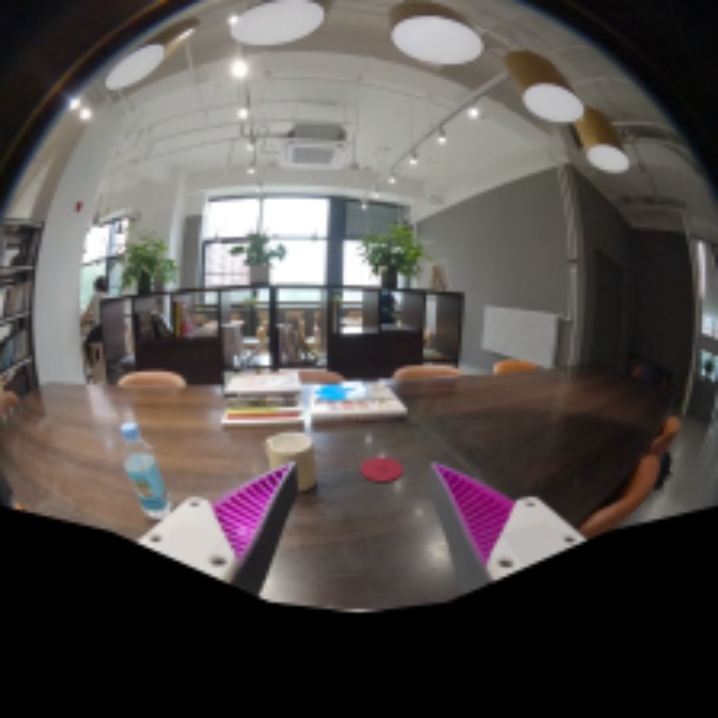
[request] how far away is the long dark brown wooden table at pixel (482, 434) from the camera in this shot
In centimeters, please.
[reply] Around 71 centimeters.
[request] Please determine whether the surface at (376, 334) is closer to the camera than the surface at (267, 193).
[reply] Yes.
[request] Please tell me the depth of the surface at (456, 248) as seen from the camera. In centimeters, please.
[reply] Around 490 centimeters.
